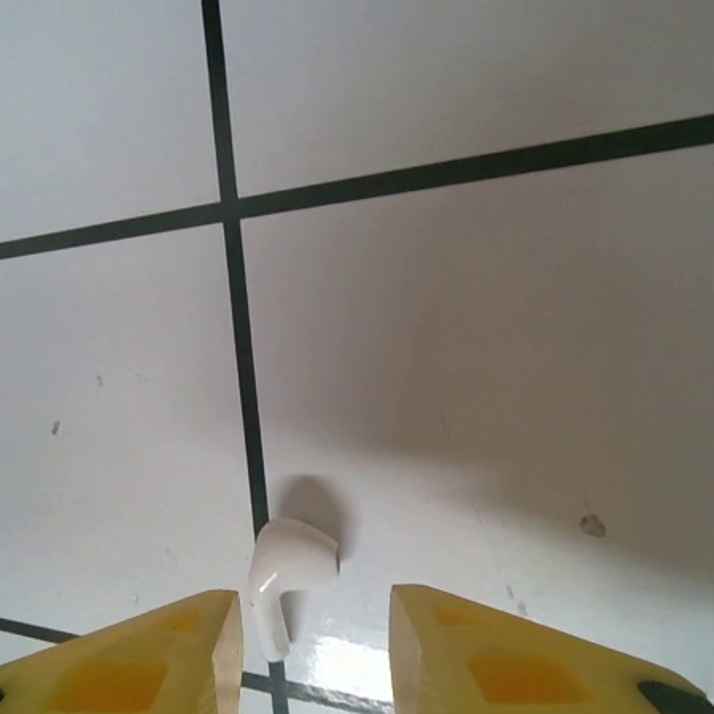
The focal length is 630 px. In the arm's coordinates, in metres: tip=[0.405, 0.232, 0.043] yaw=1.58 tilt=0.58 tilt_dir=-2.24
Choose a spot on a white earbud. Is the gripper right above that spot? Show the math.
White earbud: pixel (293, 555)
Spot straight below the gripper: (382, 554)
Offset right in the picture ≈ -0.015 m
Offset up in the picture ≈ -0.001 m
Picture right, in the arm's axes = (cos(yaw), sin(yaw)) = (cos(1.58), sin(1.58)) = (-0.009, 1.000)
Picture up, in the arm's axes = (-sin(yaw), cos(yaw)) = (-1.000, -0.009)
Move = offset right × picture right + offset up × picture up = -0.015 × (-0.009, 1.000) + (-0.001) × (-1.000, -0.009) = (0.001, -0.015) m
New position = tip + move = (0.405, 0.232) + (0.001, -0.015) = (0.406, 0.217) m
Length of the move = √(0.001² + (-0.015)²) = 0.015 m
Lined up (within 0.02 m)? 0.015 < 0.02, so yes
